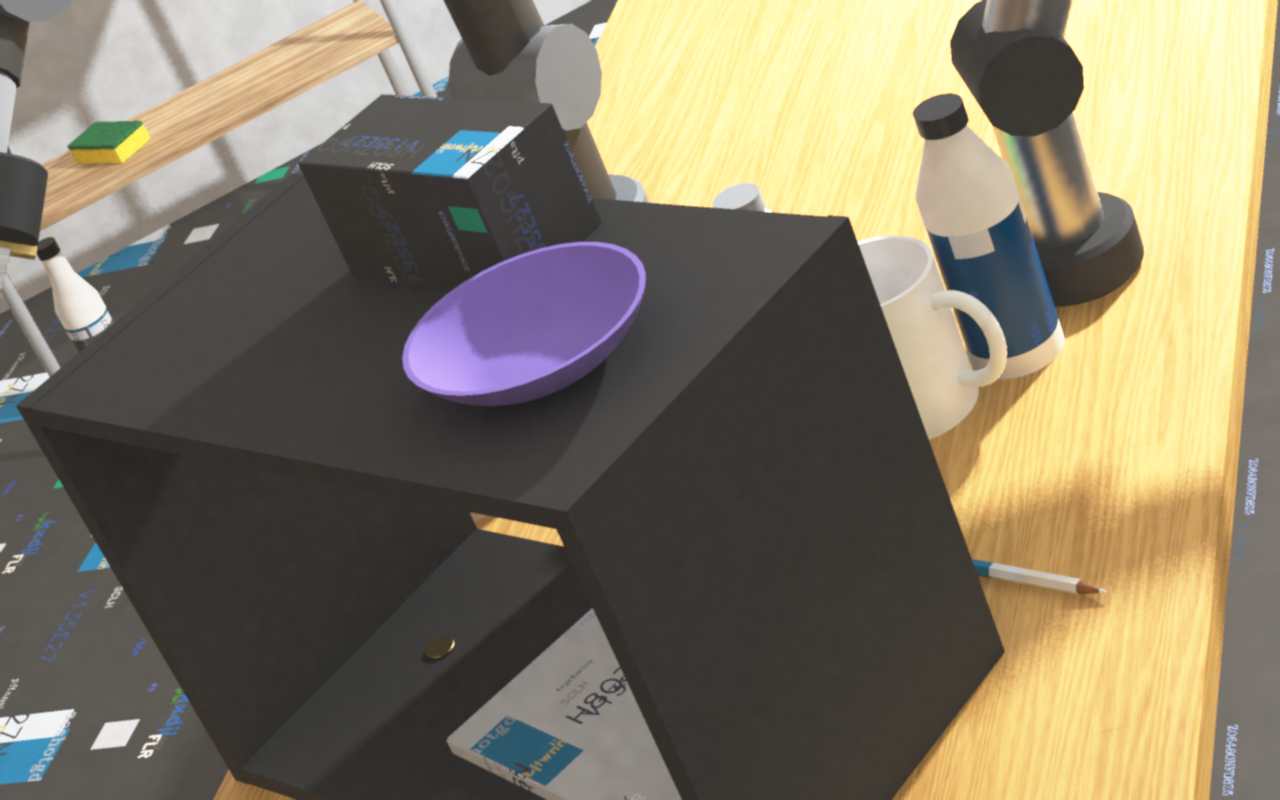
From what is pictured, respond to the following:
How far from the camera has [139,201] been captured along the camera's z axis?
3776mm

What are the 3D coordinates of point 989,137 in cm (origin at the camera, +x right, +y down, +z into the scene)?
(24.5, -18.4, 179.0)

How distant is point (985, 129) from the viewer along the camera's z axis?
1802mm

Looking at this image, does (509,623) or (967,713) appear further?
(509,623)

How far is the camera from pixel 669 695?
3.726 ft

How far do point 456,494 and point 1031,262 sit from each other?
1.681 feet

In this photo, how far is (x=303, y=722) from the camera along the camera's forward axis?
148.1 centimetres

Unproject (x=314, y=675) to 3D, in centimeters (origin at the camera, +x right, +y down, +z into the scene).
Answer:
(-19.1, 16.2, 150.0)

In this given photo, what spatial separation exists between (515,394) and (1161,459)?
0.455 m

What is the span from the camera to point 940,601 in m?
1.285

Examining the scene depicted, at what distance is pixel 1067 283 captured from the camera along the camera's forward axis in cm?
156.6

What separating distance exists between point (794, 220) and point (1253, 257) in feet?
1.623

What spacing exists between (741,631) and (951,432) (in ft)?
1.251

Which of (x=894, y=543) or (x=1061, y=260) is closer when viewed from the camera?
(x=894, y=543)

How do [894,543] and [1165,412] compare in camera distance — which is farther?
[1165,412]

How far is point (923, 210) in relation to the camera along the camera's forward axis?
1492 millimetres

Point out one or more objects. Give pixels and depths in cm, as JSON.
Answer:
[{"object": "bottle", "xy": [983, 239], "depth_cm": 148.5}, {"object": "coin", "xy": [439, 648], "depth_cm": 149.1}]

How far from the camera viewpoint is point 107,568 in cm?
303.9
